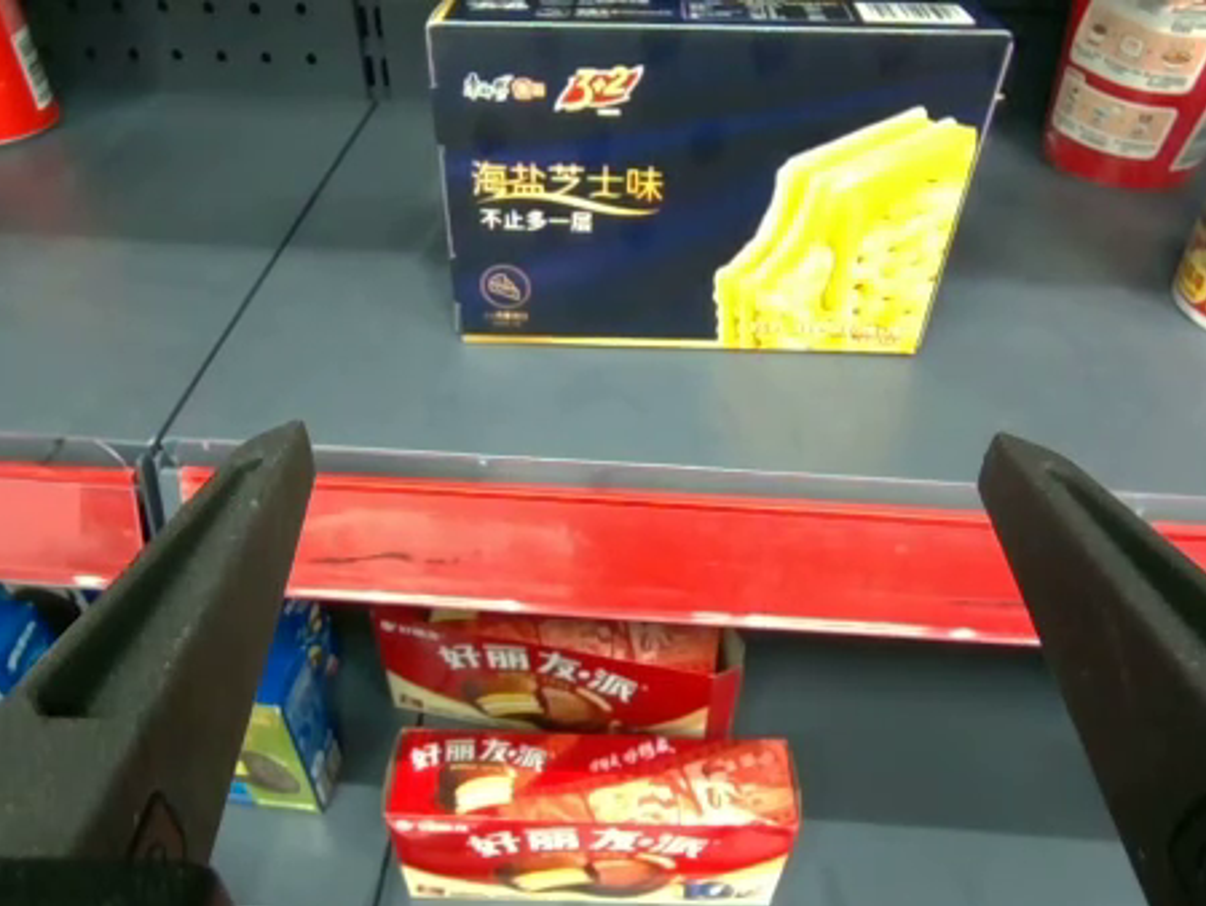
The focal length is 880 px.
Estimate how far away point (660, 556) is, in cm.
27.1
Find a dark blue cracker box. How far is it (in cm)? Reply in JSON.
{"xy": [716, 175], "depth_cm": 27.7}
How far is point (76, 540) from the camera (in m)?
0.279
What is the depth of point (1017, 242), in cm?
37.8
